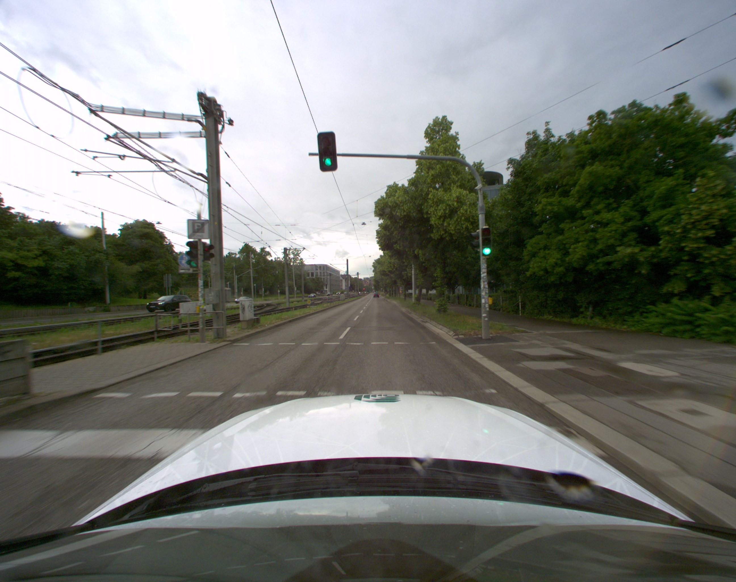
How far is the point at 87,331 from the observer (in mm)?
12056

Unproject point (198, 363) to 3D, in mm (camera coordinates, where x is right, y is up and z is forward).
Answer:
(-3817, -1603, 6002)

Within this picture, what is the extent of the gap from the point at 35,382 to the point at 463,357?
7.47 meters

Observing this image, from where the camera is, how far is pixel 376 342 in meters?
8.15

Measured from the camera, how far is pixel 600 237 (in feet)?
30.2

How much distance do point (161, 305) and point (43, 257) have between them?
9.26m

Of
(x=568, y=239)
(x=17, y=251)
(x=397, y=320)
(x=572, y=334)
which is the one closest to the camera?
(x=572, y=334)

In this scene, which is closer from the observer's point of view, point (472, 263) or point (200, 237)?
point (200, 237)

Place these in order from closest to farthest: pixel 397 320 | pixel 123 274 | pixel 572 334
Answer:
pixel 572 334, pixel 397 320, pixel 123 274

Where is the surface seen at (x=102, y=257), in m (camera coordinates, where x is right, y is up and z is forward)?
(-27.97, 3.26, 28.42)

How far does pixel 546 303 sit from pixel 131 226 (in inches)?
2572

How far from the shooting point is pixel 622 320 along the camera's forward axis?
30.6 feet

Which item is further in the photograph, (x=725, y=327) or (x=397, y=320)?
(x=397, y=320)

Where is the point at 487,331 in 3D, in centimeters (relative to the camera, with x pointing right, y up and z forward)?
(373, -135, 902)

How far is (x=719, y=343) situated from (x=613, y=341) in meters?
1.90

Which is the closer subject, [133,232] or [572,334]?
[572,334]

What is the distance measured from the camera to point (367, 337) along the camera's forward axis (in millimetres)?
9385

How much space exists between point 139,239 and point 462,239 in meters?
52.2

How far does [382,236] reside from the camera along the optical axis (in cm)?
1729

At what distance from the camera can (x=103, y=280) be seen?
3077 centimetres

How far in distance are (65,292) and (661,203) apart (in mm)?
42493

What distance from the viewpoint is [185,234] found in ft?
26.4

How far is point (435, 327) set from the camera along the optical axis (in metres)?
11.2
